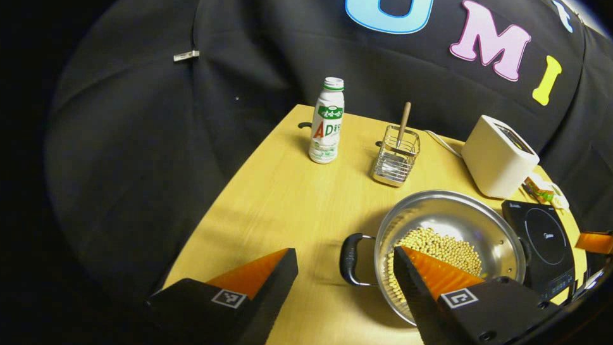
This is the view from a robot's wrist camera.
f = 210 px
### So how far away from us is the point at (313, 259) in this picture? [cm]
~27.2 cm

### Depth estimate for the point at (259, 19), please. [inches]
~19.1 in

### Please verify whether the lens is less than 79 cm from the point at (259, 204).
yes

